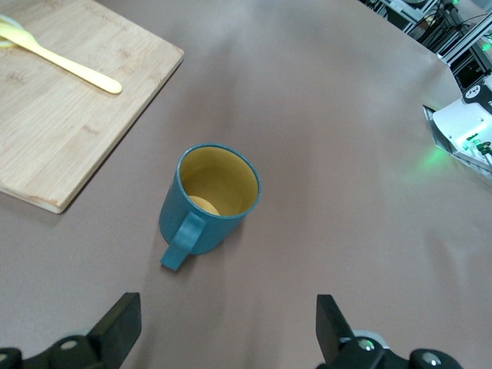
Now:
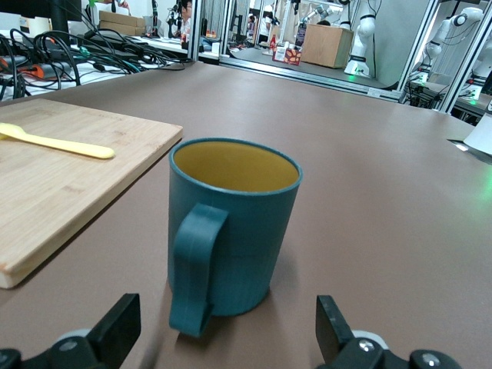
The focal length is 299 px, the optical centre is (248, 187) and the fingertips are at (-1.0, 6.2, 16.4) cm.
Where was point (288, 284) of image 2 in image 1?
[235, 236]
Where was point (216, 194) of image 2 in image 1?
[201, 212]
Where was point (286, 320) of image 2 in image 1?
[227, 261]
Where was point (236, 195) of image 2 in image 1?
[213, 216]
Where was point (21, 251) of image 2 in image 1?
[64, 191]
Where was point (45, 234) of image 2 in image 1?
[77, 177]
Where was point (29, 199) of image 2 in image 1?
[59, 137]
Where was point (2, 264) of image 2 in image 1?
[54, 200]
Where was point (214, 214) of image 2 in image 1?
[198, 223]
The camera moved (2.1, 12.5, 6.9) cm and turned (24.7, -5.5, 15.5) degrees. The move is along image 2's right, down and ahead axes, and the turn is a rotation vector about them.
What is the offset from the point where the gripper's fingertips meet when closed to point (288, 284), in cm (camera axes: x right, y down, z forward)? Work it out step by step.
In image 1: (235, 236)
Lens distortion: small
Without the rotation = (235, 236) rotated by (-24.7, 5.5, -15.5) degrees = (300, 385)
Parallax in y = 385 − 284 = 101 px
Pixels from centre = 385 − 187 = 198 px
Depth = (focal length × move down − pixels from centre × move ahead) / parallax = (299 × 12.5 − 198 × 6.9) / 101 = (3737.5 − 1366.2) / 101 = 2371.3 / 101 = 23.5 cm
Right of the camera = (x − centre x) × depth / focal length = (288 − 248) × 23.5 / 299 = 3.1 cm
Down from the camera = (y − centre y) × depth / focal length = (284 − 187) × 23.5 / 299 = 7.6 cm
From the fingertips = (right, down, depth) − fingertips = (3.1, 7.6, 23.5) − (-1.0, 6.2, 16.4) = (4.1, 1.4, 7.1) cm
Would the fingertips close on that exact spot? no
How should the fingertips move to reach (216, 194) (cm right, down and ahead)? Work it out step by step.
In image 1: (201, 212)
Lens distortion: small
Without the rotation = (201, 212) rotated by (-24.7, 5.5, -15.5) degrees = (254, 363)
Parallax in y = 363 − 194 = 169 px
Pixels from centre = 363 − 187 = 176 px
Depth = (focal length × move down − pixels from centre × move ahead) / parallax = (299 × 12.5 − 176 × 6.9) / 169 = (3737.5 − 1214.4) / 169 = 2523.1 / 169 = 14.9 cm
Right of the camera = (x − centre x) × depth / focal length = (216 − 248) × 14.9 / 299 = -1.6 cm
Down from the camera = (y − centre y) × depth / focal length = (194 − 187) × 14.9 / 299 = 0.3 cm
From the fingertips = (right, down, depth) − fingertips = (-1.6, 0.3, 14.9) − (-1.0, 6.2, 16.4) = (-0.6, -5.9, -1.5) cm
Would the fingertips close on that exact spot? no
